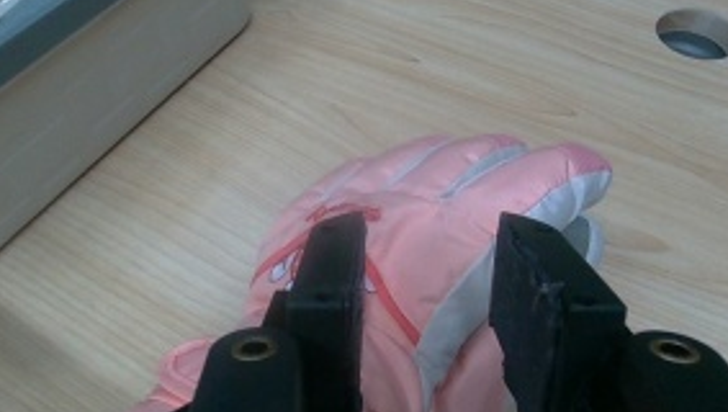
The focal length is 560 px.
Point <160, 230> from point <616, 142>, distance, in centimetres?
24.1 centimetres
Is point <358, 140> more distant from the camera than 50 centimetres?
No
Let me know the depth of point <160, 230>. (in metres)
0.282 metres
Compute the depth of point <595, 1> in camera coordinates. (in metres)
0.371 metres
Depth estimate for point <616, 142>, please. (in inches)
11.7 inches
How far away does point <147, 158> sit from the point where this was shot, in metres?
0.311 metres
